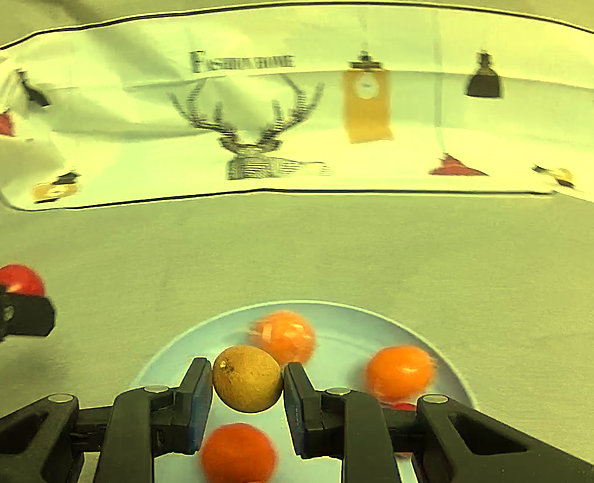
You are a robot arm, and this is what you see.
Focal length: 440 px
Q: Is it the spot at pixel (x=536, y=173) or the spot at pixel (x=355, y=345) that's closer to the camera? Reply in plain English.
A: That's the spot at pixel (x=355, y=345).
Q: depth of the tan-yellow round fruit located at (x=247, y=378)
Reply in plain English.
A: About 5.1 inches.
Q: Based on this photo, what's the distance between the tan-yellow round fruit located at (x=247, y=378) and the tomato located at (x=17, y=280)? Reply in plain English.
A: Just about 4.7 inches.
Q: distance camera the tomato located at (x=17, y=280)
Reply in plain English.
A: I'd say 6.6 inches.
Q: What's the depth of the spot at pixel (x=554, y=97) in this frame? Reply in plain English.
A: It's about 21.0 inches away.
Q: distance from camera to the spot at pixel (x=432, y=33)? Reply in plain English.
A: Roughly 19.9 inches from the viewpoint.
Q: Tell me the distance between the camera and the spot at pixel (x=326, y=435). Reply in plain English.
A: It's 3.6 inches away.
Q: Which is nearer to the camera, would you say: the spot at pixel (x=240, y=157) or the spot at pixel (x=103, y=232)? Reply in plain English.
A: Closer: the spot at pixel (x=103, y=232)
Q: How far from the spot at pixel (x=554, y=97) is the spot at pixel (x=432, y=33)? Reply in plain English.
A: approx 8.1 inches
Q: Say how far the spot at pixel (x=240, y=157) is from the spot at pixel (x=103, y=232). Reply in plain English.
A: Best guess: 7.7 inches.
